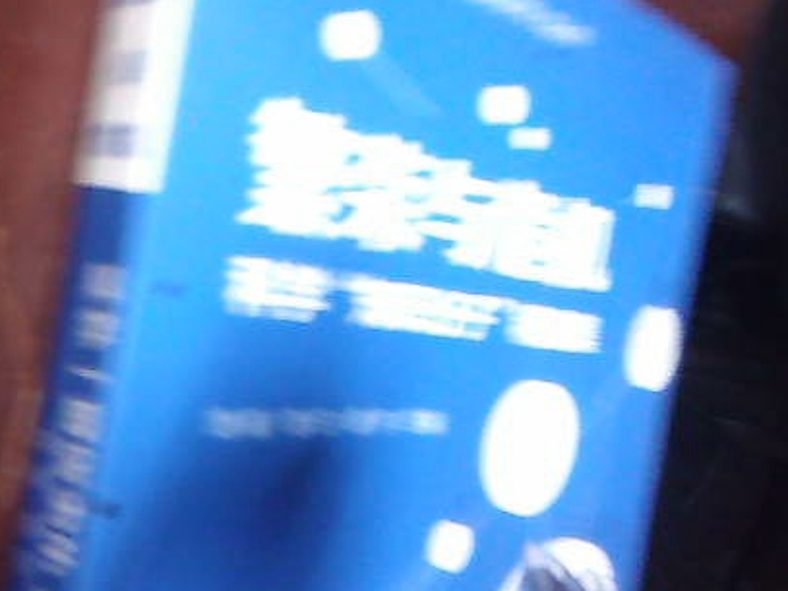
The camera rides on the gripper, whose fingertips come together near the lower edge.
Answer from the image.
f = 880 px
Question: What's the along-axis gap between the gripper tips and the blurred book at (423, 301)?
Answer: Approximately 6.6cm.

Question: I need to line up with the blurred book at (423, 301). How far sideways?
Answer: 3.4cm to the right.

